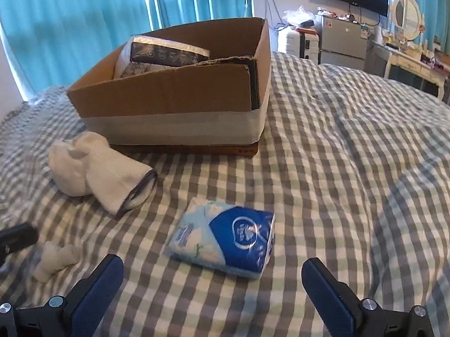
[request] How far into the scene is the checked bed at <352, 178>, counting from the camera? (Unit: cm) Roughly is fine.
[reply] about 20 cm
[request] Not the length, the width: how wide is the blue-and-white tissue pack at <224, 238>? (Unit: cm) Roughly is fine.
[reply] about 5 cm
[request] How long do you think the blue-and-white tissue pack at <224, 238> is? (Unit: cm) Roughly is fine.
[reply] about 7 cm
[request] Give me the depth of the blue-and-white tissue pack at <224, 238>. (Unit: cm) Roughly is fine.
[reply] about 15 cm
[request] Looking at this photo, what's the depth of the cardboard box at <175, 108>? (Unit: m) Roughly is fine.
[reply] about 0.18 m
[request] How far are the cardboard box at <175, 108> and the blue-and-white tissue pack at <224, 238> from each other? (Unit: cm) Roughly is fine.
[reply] about 12 cm
